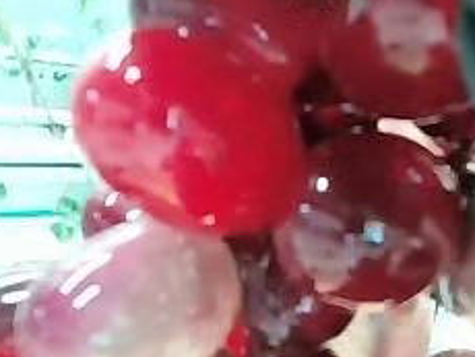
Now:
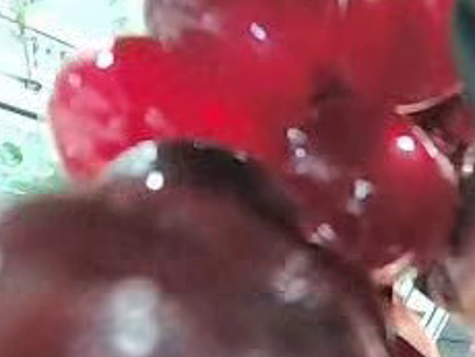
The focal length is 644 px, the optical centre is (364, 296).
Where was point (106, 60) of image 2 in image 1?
moved
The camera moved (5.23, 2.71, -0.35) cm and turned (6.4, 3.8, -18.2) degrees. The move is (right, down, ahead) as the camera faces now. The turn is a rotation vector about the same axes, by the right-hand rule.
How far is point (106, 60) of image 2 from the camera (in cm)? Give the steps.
Match in image 1: it moved, so can't triangulate
Estimated depth ≈ 8.8 cm
